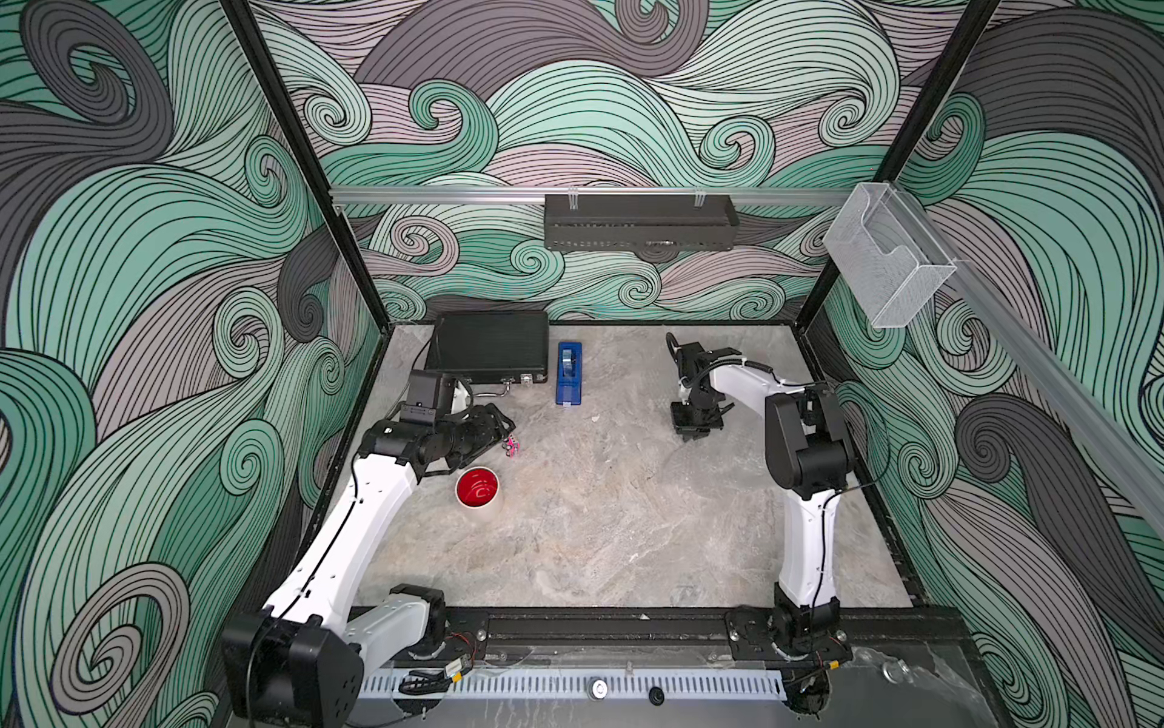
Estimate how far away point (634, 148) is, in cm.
90.9
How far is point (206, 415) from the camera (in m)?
0.681
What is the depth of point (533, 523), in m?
0.879
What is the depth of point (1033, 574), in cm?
65.4
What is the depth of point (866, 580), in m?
0.809
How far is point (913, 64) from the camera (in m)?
0.795
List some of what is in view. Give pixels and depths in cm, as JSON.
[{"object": "black carrying case", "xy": [459, 350], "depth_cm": 110.1}]
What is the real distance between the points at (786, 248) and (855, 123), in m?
0.300
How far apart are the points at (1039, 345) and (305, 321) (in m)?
1.266
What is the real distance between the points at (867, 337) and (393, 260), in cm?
116.3
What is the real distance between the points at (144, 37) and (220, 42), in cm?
15.2
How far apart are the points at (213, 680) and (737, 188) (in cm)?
130.6
